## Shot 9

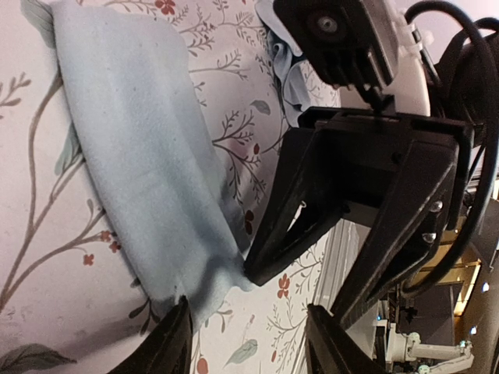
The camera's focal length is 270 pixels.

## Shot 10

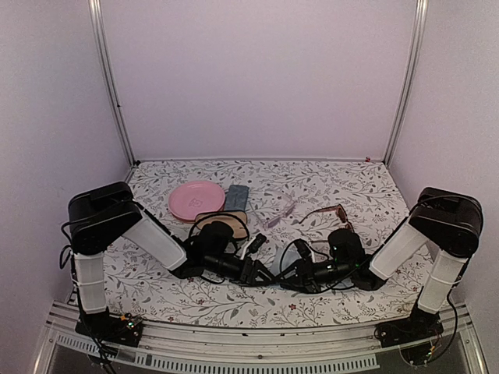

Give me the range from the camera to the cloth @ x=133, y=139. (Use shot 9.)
The distance between the lens and the cloth @ x=133, y=139 is 89 mm.

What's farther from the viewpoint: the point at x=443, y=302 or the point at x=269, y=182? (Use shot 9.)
Comparing the point at x=269, y=182 and the point at x=443, y=302, the more distant object is the point at x=443, y=302.

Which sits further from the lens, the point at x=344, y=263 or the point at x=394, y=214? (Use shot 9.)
Of the point at x=394, y=214 and the point at x=344, y=263, the one with the larger depth is the point at x=344, y=263.

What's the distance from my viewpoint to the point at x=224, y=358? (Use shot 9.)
The scene depth at the point at x=224, y=358 is 112 mm.

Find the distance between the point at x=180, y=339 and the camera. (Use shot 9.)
Along the camera's viewing axis, the point at x=180, y=339 is 79 mm out.

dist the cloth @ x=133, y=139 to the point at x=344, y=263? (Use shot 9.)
The distance from the cloth @ x=133, y=139 to the point at x=344, y=263 is 297 mm.

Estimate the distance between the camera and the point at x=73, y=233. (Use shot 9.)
From where the picture was taken, the point at x=73, y=233 is about 67 mm away.

